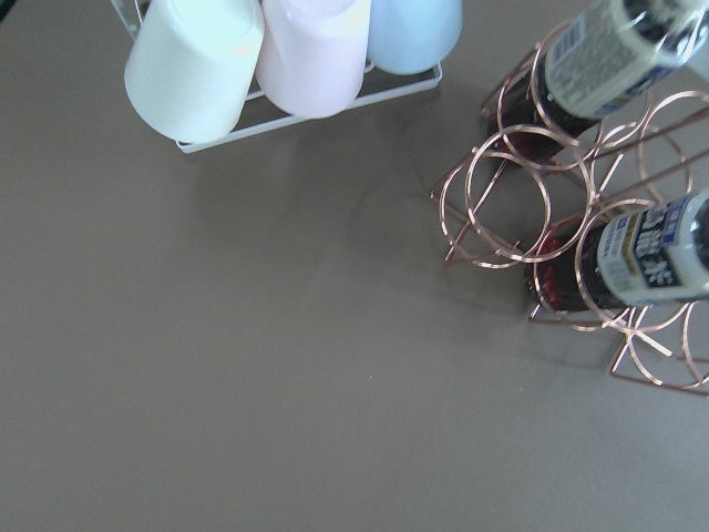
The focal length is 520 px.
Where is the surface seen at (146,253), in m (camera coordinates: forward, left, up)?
(0.377, 0.152, 0.012)

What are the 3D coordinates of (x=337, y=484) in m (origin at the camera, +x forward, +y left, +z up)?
(0.386, 0.013, -0.162)

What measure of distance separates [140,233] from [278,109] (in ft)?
0.451

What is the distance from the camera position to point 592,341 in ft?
1.332

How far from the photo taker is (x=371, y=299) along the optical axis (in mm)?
391

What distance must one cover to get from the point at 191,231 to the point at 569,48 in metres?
0.276

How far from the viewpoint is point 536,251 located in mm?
396

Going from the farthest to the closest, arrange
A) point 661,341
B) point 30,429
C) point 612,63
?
point 661,341
point 30,429
point 612,63

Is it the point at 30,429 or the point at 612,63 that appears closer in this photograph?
the point at 612,63

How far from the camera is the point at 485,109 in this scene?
15.80 inches

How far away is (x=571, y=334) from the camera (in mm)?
405

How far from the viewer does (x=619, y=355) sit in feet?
1.330

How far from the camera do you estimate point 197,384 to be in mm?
379

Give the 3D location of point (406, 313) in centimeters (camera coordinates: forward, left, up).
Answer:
(39.3, -3.9, -3.4)

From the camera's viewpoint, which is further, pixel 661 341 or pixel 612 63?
pixel 661 341

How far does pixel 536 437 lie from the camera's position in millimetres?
401

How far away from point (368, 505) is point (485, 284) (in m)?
0.190

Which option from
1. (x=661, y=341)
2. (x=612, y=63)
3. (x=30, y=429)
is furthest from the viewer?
(x=661, y=341)

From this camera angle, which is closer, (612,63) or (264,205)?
(612,63)

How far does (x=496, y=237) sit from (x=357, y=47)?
0.624 ft

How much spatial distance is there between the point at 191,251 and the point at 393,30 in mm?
208

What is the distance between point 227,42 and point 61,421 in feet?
0.956

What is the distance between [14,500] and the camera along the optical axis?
14.39 inches
